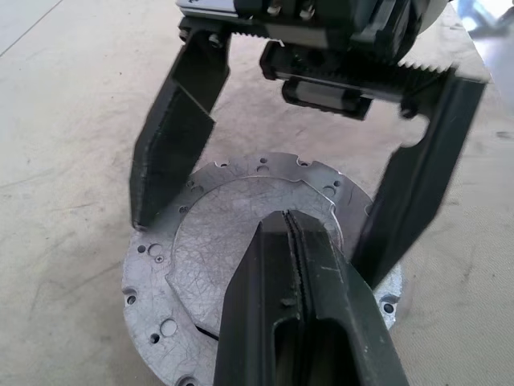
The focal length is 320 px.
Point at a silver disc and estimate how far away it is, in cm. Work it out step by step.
Location: (181, 263)
Edges: (134, 342), (325, 165)
Apparent size = √((325 − 134)² + (342 − 165)²) = 260 px
Physical size ≈ 9.3 cm
Depth = focal length × physical size / apparent size = 320 × 9.3 / 260 = 11.4 cm
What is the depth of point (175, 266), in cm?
10.6
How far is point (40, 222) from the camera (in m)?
0.145
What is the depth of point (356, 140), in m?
0.164
